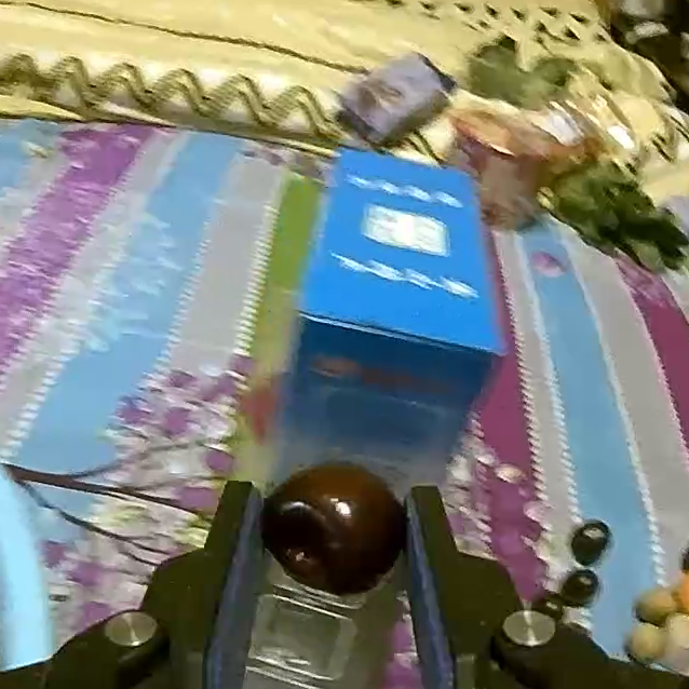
[request] Check this for me: is the dark maroon fruit seen at column 331, row 540 wider than 5 centimetres?
A) No
B) Yes
[reply] A
[request] If the dark maroon fruit seen at column 331, row 540 were pushed to the blue box seen at column 401, row 318, would it move closer to the viewer or farther from the viewer?
A) farther
B) closer
[reply] A
[request] To put the dark maroon fruit seen at column 331, row 540 at the blue box seen at column 401, row 318, which way in the frame must it move? Choose up or down.
A) down
B) up
[reply] B
